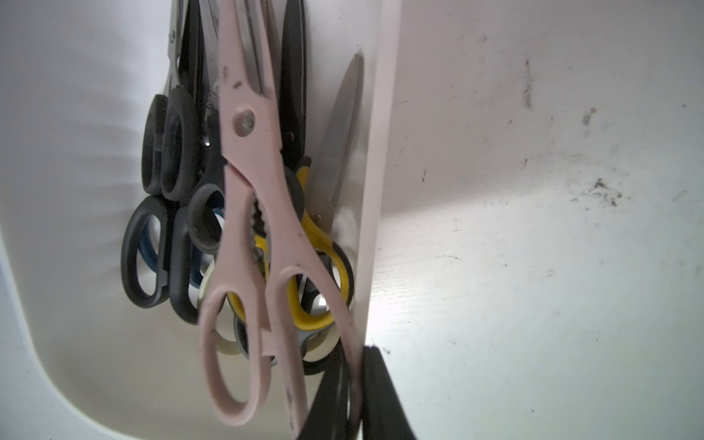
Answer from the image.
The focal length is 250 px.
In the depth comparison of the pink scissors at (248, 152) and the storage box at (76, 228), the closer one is the pink scissors.
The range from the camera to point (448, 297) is 6.1 inches.
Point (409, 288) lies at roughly 6.2 inches from the camera.
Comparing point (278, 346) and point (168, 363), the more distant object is point (168, 363).
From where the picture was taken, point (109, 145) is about 5.4 inches away.
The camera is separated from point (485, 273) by 5.8 inches.
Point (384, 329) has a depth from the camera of 6.6 inches.
